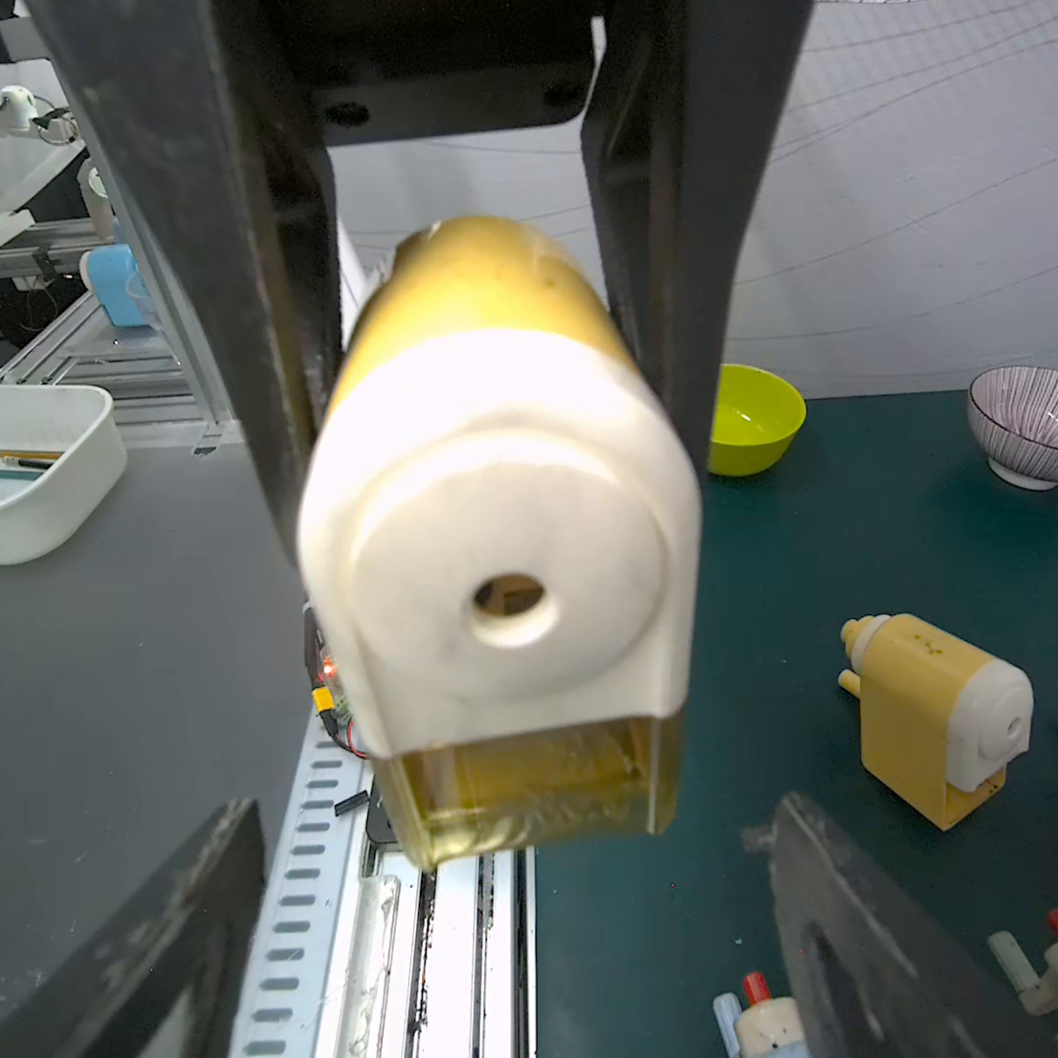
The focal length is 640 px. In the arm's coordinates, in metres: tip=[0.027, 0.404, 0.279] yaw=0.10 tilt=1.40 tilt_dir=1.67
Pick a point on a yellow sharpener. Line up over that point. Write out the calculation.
Yellow sharpener: at (945, 701)
Going straight down, the gripper lands at: (511, 837)
Error right in the image: about 0.197 m
Error up in the image: about 0.138 m
Image right, in the arm's axes = (cos(yaw), sin(yaw)) = (cos(0.10), sin(0.10)) = (0.995, 0.100)
Image up, in the arm's axes = (-sin(yaw), cos(yaw)) = (-0.100, 0.995)
Move = error right * image right + error up * image up = 0.197 * (0.995, 0.100) + 0.138 * (-0.100, 0.995) = (0.182, 0.157) m
New position = tip + move = (0.027, 0.404) + (0.182, 0.157) = (0.209, 0.561) m
Distance to move = sqrt(0.182^2 + 0.157^2) = 0.240 m
Already lined up (within 0.02 m)? 0.240 >= 0.02, so no
